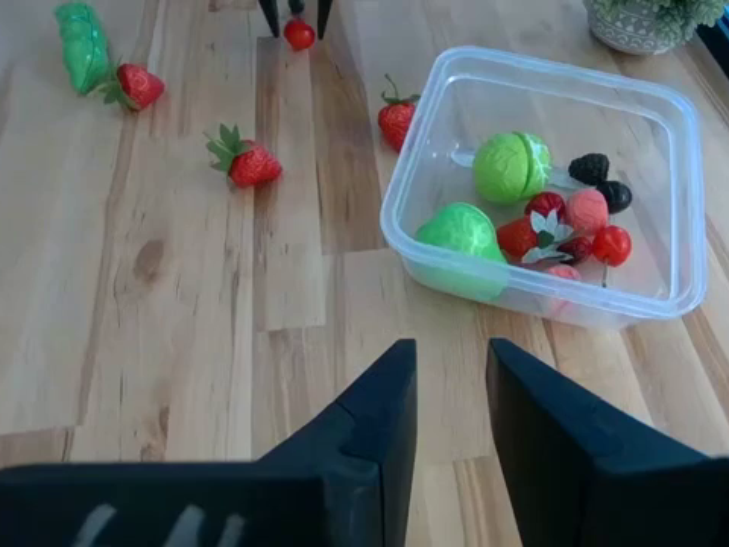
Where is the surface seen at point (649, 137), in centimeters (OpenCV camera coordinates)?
(22.1, -10.6, 36.5)

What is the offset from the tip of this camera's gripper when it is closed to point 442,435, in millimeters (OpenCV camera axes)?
(22, 68, 155)

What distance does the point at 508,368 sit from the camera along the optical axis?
0.285 feet

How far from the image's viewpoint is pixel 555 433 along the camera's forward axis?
6.6 centimetres

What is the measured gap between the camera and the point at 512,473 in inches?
3.34

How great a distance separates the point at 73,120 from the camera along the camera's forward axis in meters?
0.37

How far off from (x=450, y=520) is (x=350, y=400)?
20.2 cm

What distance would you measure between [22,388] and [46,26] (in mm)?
309

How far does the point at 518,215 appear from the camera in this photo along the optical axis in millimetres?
331

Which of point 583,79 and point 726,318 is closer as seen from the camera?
point 726,318

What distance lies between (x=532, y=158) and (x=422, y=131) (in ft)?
0.24

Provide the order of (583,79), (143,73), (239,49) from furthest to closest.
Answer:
(239,49)
(143,73)
(583,79)

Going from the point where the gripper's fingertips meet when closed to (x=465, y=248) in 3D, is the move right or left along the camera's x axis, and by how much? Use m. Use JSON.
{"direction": "right", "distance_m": 0.037}

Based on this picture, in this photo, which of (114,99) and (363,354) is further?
(114,99)

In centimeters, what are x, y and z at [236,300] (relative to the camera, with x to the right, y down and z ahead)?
(-7.6, 1.6, 30.3)

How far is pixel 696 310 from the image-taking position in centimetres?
29.6

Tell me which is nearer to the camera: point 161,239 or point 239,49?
point 161,239

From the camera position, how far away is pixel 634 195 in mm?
340

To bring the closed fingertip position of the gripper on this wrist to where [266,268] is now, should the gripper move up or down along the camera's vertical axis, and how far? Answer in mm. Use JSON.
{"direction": "up", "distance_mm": 22}

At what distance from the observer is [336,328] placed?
0.29 metres

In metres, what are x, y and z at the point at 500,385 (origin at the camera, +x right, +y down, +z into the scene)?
(0.025, 0.021, 0.090)

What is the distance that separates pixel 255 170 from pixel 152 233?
0.08 meters

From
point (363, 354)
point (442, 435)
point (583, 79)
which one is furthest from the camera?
point (583, 79)

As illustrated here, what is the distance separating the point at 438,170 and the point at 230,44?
0.682ft

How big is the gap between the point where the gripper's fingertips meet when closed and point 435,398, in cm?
17.3

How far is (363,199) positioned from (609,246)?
0.533 feet

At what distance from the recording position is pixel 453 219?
28.4 centimetres
